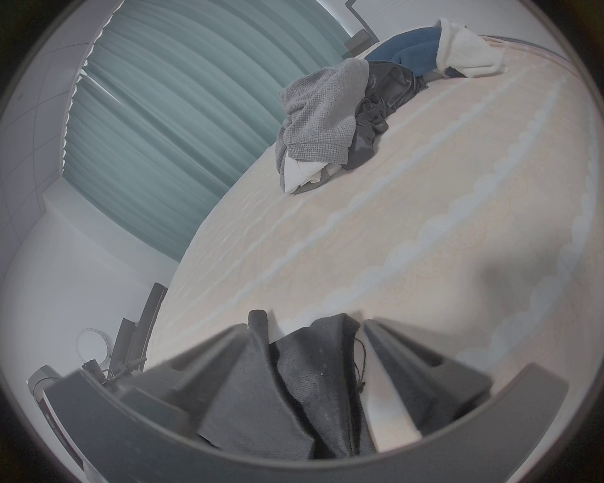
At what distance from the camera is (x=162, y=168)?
1247 millimetres

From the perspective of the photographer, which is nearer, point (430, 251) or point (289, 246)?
point (430, 251)

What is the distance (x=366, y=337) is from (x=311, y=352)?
0.035 metres

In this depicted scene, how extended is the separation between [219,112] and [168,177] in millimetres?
857

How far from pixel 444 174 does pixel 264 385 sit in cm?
21.2

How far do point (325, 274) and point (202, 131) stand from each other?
1630 millimetres

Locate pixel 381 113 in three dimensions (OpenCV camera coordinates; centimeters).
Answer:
(12.5, -20.2, 19.9)

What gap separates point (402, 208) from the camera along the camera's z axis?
0.117m

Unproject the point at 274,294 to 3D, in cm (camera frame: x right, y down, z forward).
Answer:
(-2.9, 5.6, 16.7)

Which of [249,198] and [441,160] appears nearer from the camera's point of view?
[441,160]

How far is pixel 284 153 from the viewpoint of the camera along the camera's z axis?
280 mm

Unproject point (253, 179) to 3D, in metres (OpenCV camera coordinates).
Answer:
(-0.210, -0.271, 0.666)

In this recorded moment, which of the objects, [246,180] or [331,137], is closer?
[331,137]

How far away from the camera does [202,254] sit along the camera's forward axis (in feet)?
1.814

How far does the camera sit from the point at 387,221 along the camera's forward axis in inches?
4.76

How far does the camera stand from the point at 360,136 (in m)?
0.168

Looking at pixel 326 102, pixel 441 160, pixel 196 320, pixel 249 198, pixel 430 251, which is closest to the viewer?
pixel 430 251

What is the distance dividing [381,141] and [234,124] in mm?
1422

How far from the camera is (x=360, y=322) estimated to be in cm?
9.6

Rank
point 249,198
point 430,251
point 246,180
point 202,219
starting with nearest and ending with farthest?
1. point 430,251
2. point 249,198
3. point 246,180
4. point 202,219

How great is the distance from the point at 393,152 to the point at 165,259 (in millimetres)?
2891

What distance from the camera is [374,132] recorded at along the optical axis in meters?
0.184

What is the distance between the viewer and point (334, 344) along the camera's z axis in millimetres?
84
